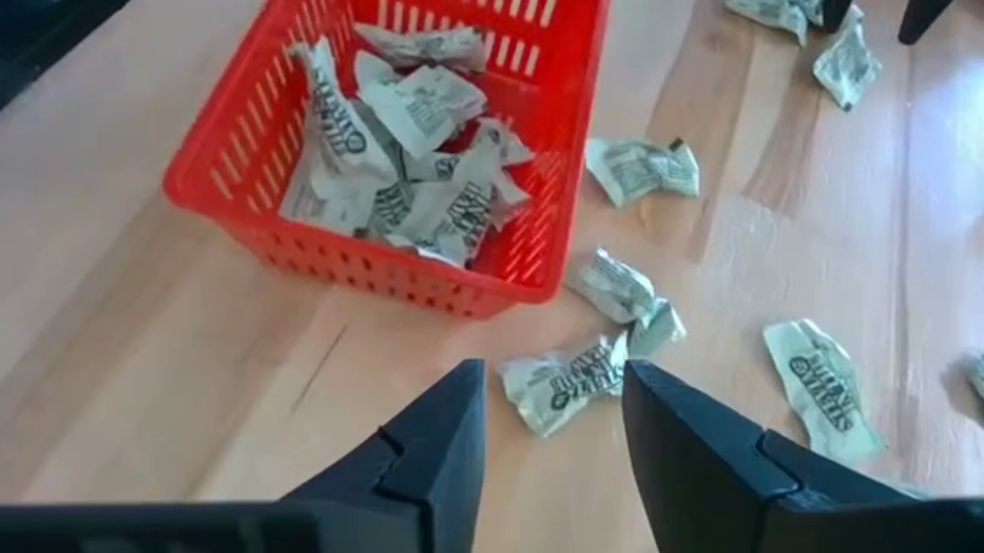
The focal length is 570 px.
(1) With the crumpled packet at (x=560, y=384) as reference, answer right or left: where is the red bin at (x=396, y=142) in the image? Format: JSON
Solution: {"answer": "left"}
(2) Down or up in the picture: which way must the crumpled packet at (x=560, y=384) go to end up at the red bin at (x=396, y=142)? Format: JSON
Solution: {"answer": "up"}
